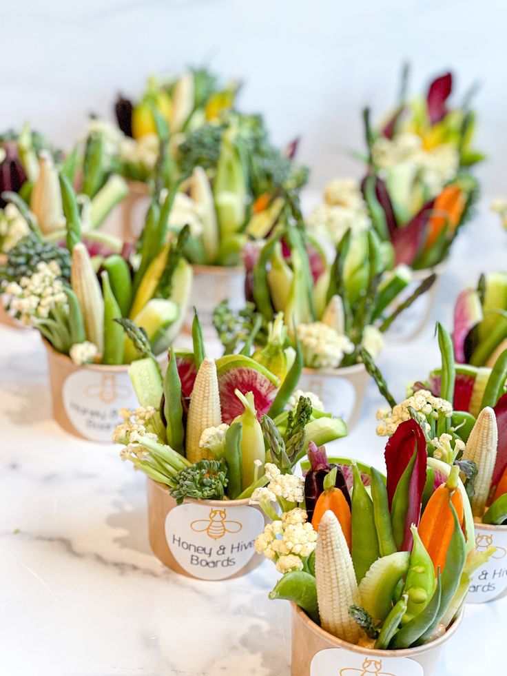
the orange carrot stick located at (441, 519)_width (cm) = 2.2
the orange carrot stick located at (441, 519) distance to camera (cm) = 70.5
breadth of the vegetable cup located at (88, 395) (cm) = 8.8
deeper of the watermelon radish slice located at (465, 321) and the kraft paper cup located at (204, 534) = watermelon radish slice
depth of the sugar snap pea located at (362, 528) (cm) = 71.3
